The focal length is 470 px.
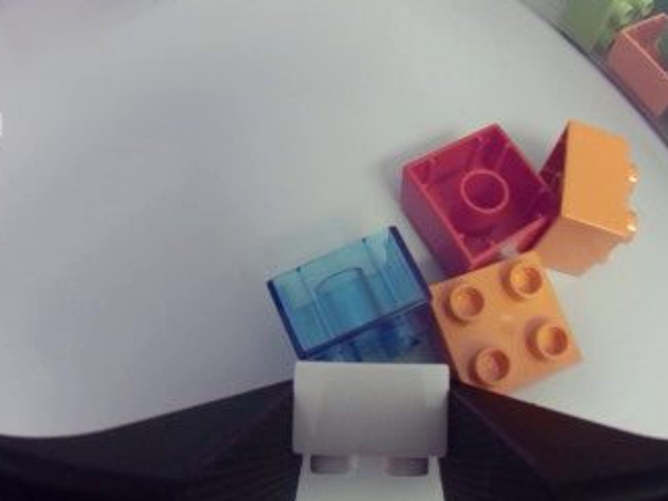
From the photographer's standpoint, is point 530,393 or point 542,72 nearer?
point 530,393

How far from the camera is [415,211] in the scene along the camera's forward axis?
0.13 m

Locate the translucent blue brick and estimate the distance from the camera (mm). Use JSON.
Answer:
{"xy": [350, 299], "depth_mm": 101}

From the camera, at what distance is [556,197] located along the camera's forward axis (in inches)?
4.25

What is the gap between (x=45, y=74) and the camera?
0.18 m

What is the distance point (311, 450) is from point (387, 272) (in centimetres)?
4.2

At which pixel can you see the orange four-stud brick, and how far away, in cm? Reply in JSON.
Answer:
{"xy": [503, 324], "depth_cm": 10.5}

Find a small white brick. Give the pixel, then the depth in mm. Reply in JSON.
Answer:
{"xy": [368, 424], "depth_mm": 88}

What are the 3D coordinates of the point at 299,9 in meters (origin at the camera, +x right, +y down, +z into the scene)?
(-0.017, -0.103, 0.179)

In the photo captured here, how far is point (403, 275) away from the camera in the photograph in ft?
0.33

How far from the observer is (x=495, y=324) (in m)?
0.10

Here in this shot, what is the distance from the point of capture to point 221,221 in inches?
5.62

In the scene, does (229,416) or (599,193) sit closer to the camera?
(229,416)

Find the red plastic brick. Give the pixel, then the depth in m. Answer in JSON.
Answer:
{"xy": [470, 193], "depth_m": 0.121}

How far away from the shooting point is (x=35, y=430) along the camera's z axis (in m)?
0.12

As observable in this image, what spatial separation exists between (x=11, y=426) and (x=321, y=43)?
0.18m

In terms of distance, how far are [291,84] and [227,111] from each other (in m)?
0.03

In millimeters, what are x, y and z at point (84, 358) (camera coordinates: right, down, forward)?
(-80, 33, 130)

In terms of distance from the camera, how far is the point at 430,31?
0.17m

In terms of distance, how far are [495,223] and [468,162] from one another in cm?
2.0

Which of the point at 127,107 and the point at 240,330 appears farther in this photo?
the point at 127,107
